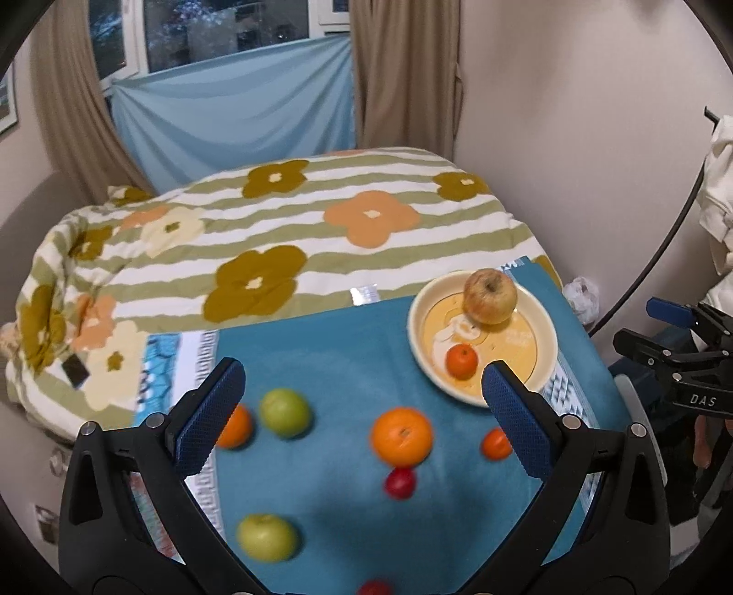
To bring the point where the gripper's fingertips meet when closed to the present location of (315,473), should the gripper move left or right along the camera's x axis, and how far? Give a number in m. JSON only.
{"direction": "left", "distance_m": 0.050}

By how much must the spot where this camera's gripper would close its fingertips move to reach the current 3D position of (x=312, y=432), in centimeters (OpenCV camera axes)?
(-5.6, 12.7, 13.4)

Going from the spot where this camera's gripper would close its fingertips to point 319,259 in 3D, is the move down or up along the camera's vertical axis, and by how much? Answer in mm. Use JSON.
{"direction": "up", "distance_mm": 88}

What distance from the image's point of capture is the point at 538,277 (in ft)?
1.34

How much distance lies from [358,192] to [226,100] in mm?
901

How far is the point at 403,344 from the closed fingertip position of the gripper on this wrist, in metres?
0.22

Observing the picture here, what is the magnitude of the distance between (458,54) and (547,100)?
62.1 centimetres

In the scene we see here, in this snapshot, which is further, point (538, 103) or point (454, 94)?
point (454, 94)

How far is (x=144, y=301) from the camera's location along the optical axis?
62.9cm

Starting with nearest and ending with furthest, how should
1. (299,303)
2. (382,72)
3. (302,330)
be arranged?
(302,330), (299,303), (382,72)

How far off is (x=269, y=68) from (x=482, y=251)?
1270 mm

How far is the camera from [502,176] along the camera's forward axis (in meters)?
1.06

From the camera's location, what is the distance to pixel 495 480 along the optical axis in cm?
21.6

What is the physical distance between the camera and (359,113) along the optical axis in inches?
49.18

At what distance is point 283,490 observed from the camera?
21.6 centimetres

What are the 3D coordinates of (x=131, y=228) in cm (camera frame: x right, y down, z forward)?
(-90.1, -19.7, 79.9)

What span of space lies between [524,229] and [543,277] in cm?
42.5

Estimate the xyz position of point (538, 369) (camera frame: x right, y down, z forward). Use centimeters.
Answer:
(21.4, 11.0, 28.8)

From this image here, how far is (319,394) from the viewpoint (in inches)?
11.68

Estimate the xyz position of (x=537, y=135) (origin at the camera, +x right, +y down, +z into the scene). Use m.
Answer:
(0.631, -0.528, 0.794)

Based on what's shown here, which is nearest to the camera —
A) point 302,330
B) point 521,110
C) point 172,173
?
point 302,330

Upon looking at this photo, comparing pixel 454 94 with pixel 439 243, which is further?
pixel 454 94

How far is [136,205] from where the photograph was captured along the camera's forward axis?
962mm

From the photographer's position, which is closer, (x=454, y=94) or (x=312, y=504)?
(x=312, y=504)

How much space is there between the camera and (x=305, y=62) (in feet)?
3.47

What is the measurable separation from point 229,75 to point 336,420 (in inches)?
58.47

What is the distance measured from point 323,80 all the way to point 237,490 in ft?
5.09
